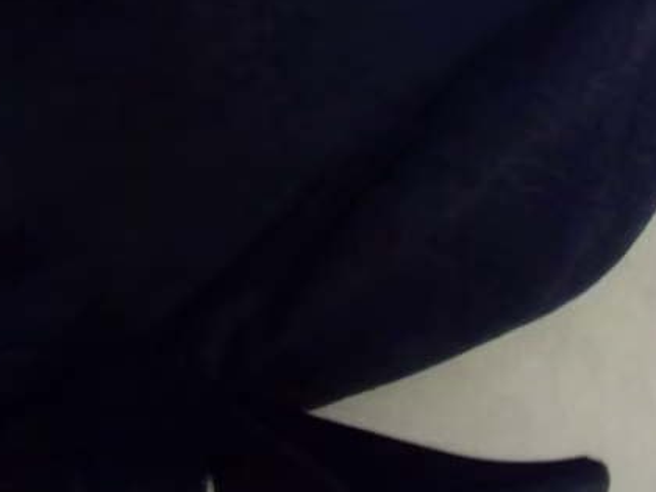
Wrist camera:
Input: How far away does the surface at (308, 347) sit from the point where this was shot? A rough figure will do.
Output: 12 centimetres
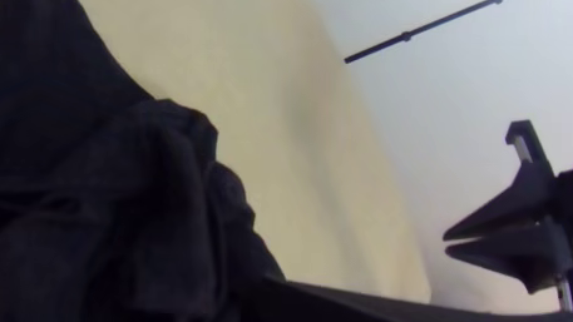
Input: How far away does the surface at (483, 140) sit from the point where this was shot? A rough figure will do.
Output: 173 centimetres
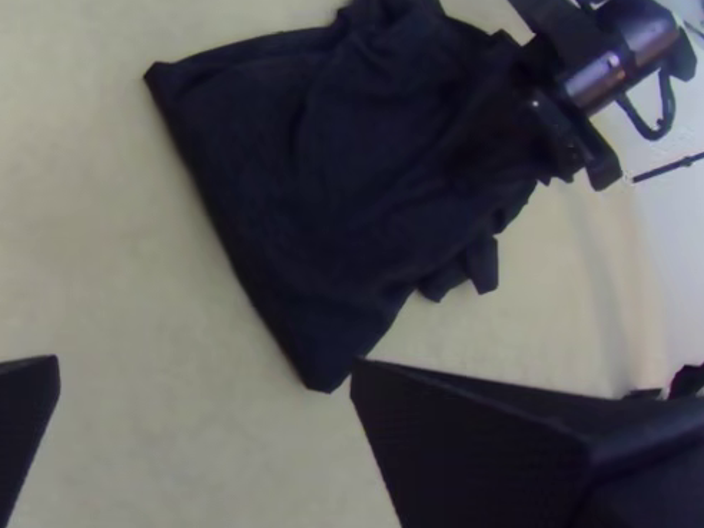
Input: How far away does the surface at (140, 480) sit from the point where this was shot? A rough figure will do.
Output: 22 centimetres
